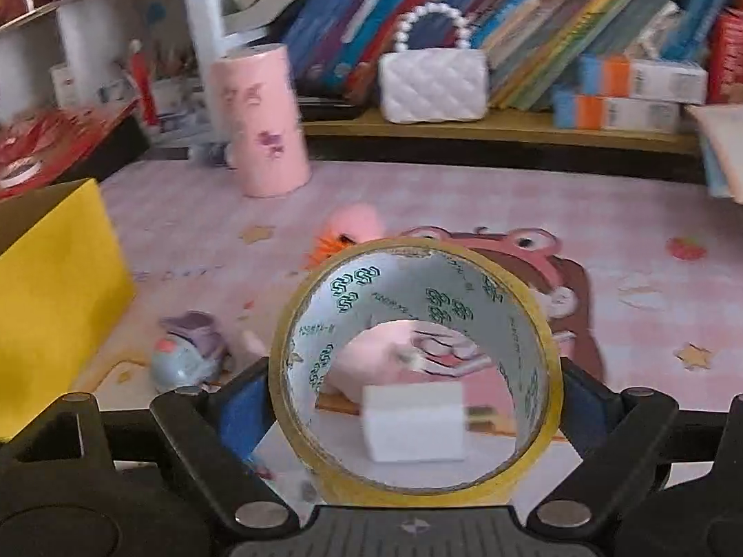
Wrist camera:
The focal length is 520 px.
If the white handbag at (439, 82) should be pushed toward the pink cylinder at (252, 79), do the fingers go on its right or left side in the camera image?

right

If this image were projected onto a thin screen and watched from behind the screen, would the white handbag appear to the right or left of the pink cylinder at (252, 79)?

left

After spinning the image half a turn, is the yellow box at (0, 300) on the left-hand side?

no

